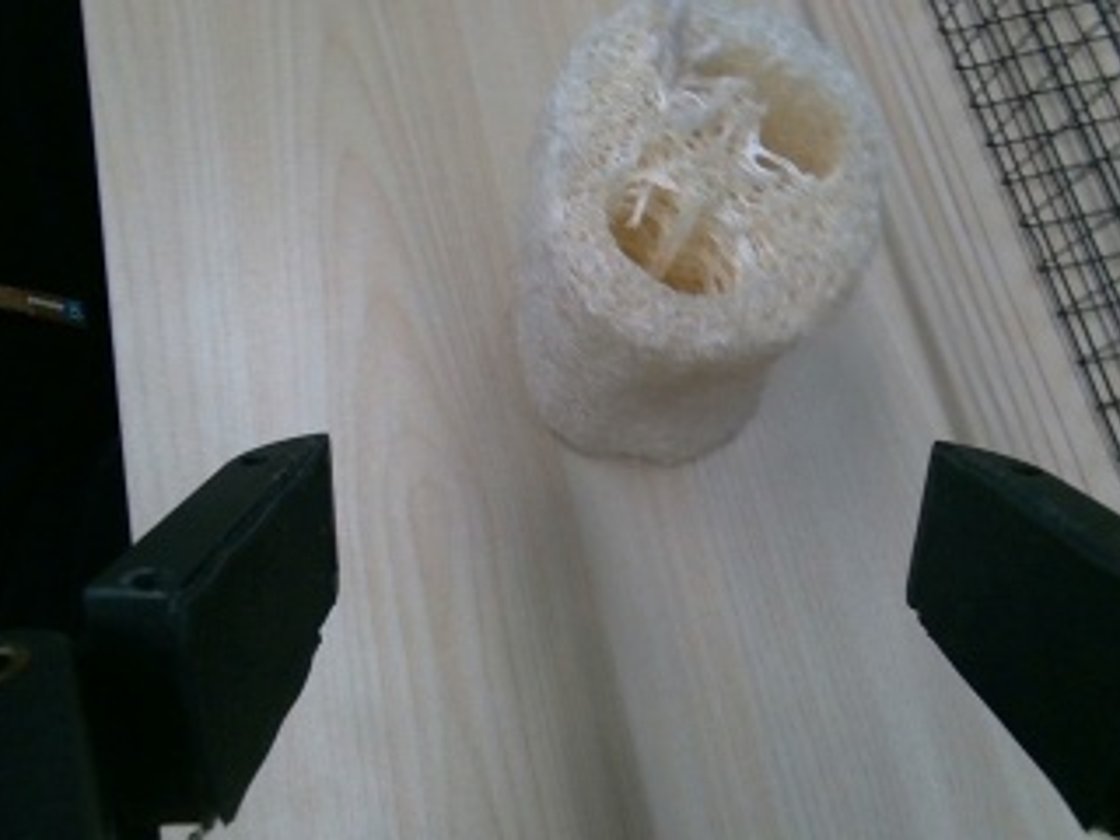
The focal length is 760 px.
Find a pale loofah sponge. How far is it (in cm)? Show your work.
Position in the image: (701, 232)
Edges: (530, 213), (866, 255)
Size in the image = √((866 − 530)² + (255 − 213)²) = 339 px
Actual size ≈ 5.6 cm
Depth = focal length × actual size ÷ size in the image = 760 × 5.6 ÷ 339 = 12.6 cm
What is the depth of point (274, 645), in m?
0.081
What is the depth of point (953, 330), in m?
0.202
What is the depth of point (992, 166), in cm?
21.4
